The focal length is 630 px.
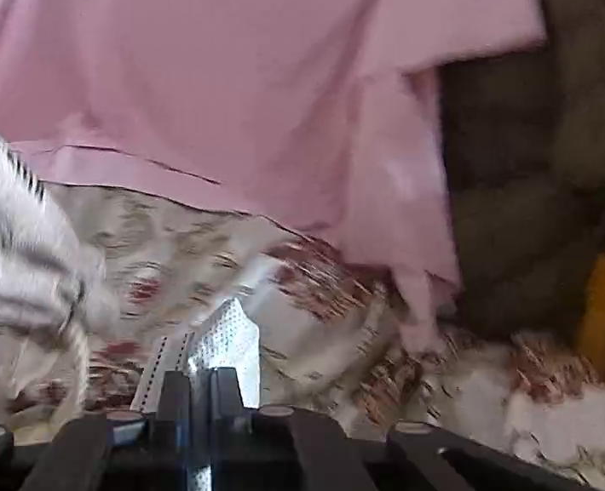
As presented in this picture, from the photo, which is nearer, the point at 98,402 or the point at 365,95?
the point at 98,402

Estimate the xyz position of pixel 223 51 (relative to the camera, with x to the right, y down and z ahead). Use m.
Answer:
(-0.122, -0.315, 0.989)

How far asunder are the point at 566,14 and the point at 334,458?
0.683 meters

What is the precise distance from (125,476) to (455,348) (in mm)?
609

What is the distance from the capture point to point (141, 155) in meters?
0.839

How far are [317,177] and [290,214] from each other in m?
0.074

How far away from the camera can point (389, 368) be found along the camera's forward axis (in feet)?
2.003

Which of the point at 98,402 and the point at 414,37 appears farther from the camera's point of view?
the point at 414,37

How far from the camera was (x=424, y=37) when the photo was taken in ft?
2.453

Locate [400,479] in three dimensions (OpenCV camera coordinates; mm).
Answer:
(14, 32, 83)

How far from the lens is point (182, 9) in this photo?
981mm

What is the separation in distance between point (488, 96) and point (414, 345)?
1.005ft

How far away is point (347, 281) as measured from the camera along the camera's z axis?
0.678m

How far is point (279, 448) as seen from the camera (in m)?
0.095

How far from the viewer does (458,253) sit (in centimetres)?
70.1

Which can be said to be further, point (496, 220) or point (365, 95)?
point (365, 95)

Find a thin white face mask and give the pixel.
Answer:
(227, 345)

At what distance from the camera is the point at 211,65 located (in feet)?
3.236
